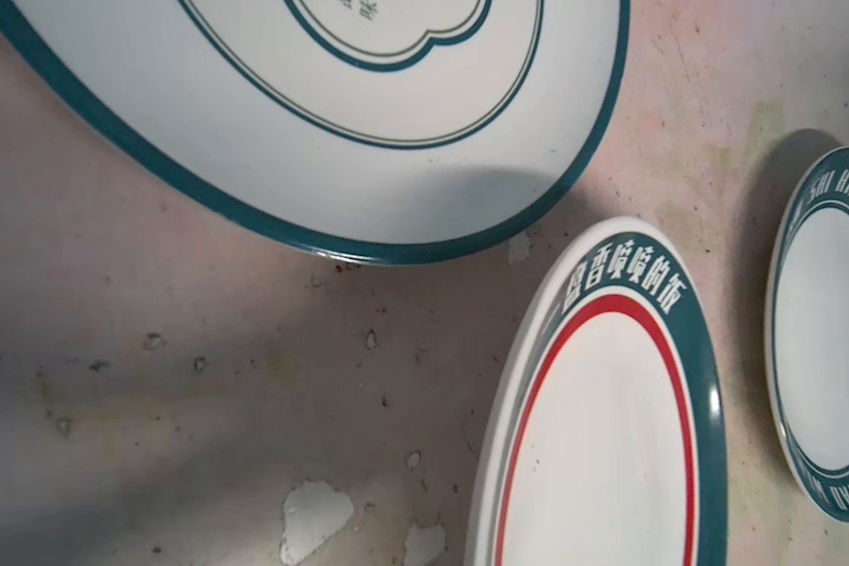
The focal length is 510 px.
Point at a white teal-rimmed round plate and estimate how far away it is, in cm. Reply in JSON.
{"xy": [327, 11], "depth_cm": 13.3}
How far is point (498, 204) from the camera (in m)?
0.150
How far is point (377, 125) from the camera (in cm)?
14.1
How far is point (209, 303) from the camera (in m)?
0.123
